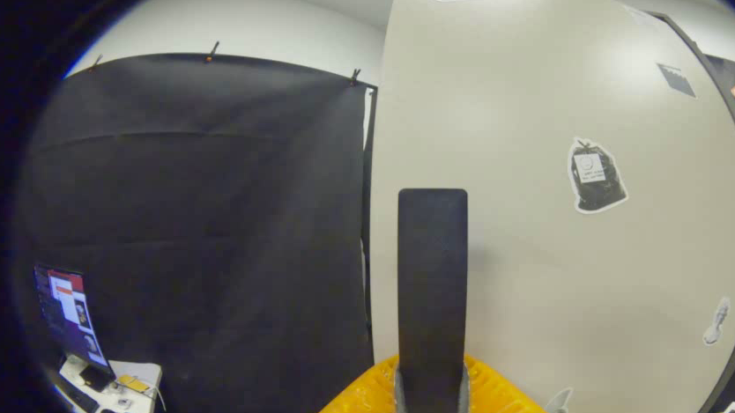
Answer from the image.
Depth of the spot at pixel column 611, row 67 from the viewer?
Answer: Around 13.6 centimetres
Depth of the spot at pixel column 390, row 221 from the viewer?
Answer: Around 17.9 centimetres
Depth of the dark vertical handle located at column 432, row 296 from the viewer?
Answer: Around 11.8 centimetres
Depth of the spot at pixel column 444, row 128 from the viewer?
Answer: Around 19.3 centimetres
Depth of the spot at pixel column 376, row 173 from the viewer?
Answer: Around 19.6 centimetres
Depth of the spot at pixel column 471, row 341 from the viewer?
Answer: Around 15.0 centimetres
